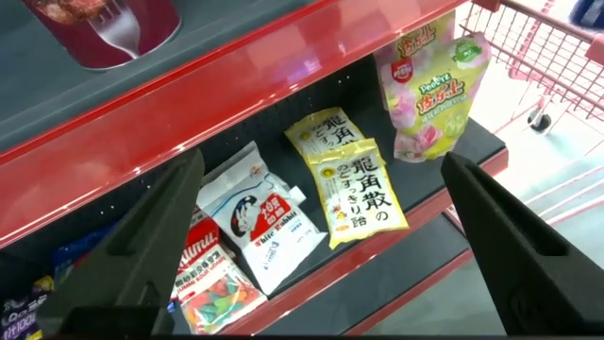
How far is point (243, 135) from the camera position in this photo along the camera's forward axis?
0.631m

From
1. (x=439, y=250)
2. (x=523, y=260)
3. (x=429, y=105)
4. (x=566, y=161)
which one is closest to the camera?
(x=523, y=260)

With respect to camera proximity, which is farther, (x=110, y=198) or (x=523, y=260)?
(x=110, y=198)

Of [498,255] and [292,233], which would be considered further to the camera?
[292,233]

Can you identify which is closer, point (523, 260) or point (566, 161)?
point (523, 260)

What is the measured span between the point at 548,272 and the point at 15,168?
21.4 cm

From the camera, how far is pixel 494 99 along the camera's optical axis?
1234 millimetres

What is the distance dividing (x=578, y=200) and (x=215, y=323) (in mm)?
1130

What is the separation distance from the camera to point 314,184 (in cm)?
59.3

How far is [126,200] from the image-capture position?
1.952 feet

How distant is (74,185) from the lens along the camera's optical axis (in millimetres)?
163

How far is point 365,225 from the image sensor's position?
1.682ft

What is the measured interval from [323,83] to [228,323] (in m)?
0.466

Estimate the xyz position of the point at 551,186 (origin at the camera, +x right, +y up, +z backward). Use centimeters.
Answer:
(83.1, -3.3, -102.3)

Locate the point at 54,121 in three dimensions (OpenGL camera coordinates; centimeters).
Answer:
(-12.1, 2.7, -15.4)

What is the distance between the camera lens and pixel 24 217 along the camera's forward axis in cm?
16.1

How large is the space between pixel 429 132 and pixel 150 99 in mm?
480

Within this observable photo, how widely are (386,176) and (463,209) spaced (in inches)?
18.01

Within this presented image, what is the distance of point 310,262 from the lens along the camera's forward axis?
0.517 m

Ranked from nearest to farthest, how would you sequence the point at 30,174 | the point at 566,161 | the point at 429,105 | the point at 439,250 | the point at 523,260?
the point at 523,260
the point at 30,174
the point at 429,105
the point at 439,250
the point at 566,161

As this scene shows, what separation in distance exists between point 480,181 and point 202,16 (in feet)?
0.558

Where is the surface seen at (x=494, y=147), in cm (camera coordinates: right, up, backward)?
(36.5, 5.3, -58.0)

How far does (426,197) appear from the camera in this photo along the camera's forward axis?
551 millimetres
